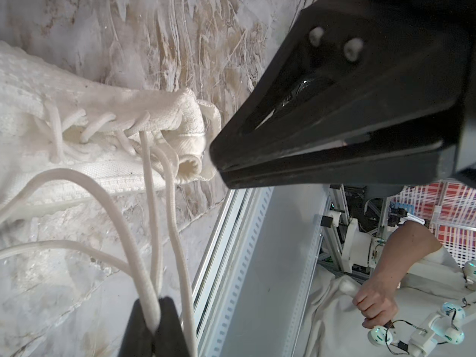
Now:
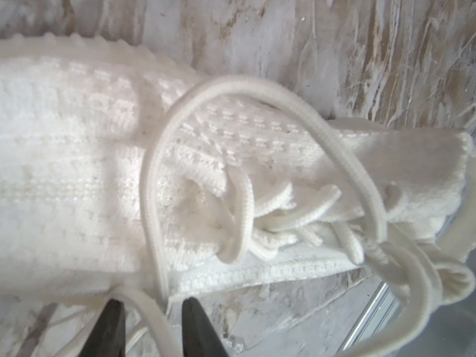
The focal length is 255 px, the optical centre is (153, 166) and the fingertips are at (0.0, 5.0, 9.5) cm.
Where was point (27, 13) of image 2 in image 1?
out of view
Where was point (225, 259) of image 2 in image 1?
[53, 160]
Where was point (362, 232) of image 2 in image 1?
[138, 142]
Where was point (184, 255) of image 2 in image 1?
[26, 159]
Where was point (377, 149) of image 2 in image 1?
[144, 97]
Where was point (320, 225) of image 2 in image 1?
[111, 137]
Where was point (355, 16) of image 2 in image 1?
[145, 29]
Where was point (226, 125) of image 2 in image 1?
[45, 82]
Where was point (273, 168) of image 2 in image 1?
[77, 105]
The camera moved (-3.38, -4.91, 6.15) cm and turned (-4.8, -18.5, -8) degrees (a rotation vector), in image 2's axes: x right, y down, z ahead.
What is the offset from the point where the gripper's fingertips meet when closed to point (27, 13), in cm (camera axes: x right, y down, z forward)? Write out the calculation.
Match in image 1: out of view, so can't triangulate
Depth ≈ 8.1 cm
Right of the camera ≈ -4.0 cm
Down from the camera ≈ -4.6 cm
From the fingertips = (right, down, depth) − fingertips = (-4.0, -4.6, 8.1) − (0.0, 5.0, 9.5) = (-4.0, -9.6, -1.4) cm
If I closed now, would that point be between the fingertips? no
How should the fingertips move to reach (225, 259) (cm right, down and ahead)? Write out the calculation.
Match in image 1: (53, 160)
Lens distortion: small
Corrected for the turn = (53, 160) rotated by (4.8, 18.5, 8) degrees = (143, 132)
Parallax in y = 132 − 259 = -127 px
Pixels from centre = 132 − 166 = -34 px
Depth = (focal length × move down − pixels from centre × move ahead) / parallax = (255 × (-4.91) − (-34) × 6.15) / (-127) = (-1252.05 − (-209.1)) / (-127) = -1042.95 / (-127) = 8.2 cm
Right of the camera ≈ 2.3 cm
Down from the camera ≈ 2.8 cm
From the fingertips = (right, down, depth) − fingertips = (2.3, 2.8, 8.2) − (0.0, 5.0, 9.5) = (2.3, -2.2, -1.3) cm
If I closed now, would that point be between the fingertips? no
